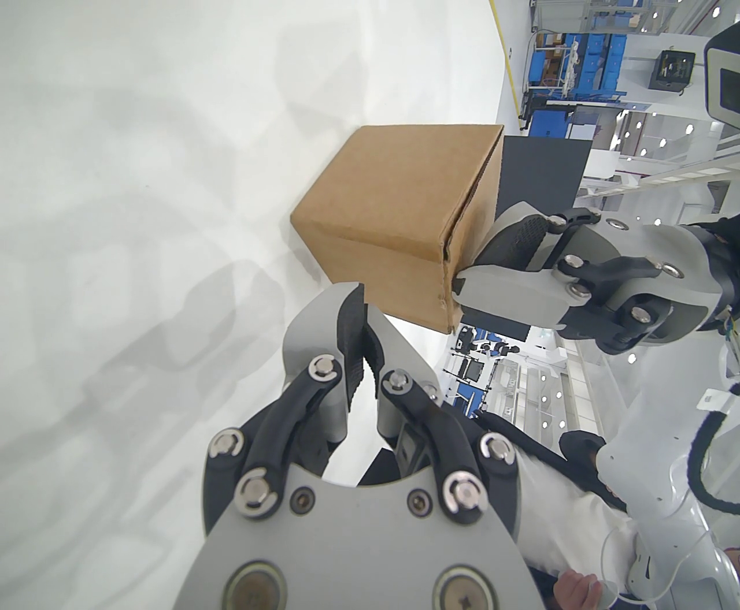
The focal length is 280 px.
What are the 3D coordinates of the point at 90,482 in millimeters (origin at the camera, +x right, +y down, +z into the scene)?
(-92, 59, 85)

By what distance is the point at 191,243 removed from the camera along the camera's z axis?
9.8 centimetres

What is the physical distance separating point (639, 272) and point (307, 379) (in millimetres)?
137

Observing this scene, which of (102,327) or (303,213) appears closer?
(102,327)

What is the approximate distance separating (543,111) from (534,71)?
90.6cm

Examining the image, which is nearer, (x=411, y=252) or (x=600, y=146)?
(x=411, y=252)

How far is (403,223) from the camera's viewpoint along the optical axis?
0.364 ft

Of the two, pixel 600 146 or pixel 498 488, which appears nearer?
pixel 498 488

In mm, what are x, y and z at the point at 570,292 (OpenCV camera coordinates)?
(88, -7, 113)

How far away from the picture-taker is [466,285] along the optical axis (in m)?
0.126

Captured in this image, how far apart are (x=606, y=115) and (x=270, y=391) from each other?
28.321ft

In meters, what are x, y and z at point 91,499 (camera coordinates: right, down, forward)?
(-0.093, 0.066, 0.086)

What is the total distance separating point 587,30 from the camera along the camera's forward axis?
13.620ft

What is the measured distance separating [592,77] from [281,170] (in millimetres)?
8097

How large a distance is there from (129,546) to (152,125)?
0.157 metres

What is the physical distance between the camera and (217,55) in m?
0.086

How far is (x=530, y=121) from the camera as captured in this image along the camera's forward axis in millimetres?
5662

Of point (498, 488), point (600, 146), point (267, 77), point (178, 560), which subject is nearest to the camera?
point (498, 488)

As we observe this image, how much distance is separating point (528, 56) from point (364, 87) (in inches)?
280.05

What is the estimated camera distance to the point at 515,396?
5.463 m

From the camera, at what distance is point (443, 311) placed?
5.59 inches

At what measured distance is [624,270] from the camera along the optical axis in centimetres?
10.7

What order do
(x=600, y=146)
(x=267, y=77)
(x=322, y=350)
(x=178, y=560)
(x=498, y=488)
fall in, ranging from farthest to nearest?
(x=600, y=146) > (x=178, y=560) > (x=267, y=77) > (x=322, y=350) > (x=498, y=488)
